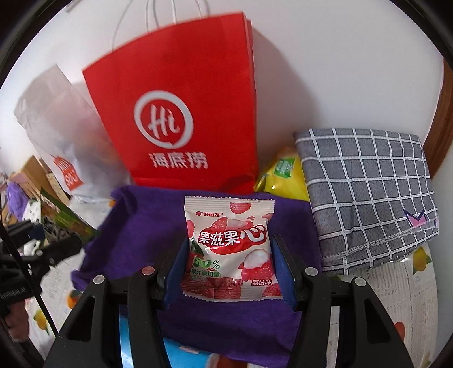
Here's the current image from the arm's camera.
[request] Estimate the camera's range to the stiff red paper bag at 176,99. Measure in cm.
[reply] about 17.2 cm
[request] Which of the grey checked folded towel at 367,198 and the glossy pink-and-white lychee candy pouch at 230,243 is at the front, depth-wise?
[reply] the glossy pink-and-white lychee candy pouch
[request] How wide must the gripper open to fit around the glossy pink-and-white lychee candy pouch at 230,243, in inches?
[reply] about 2.0 in
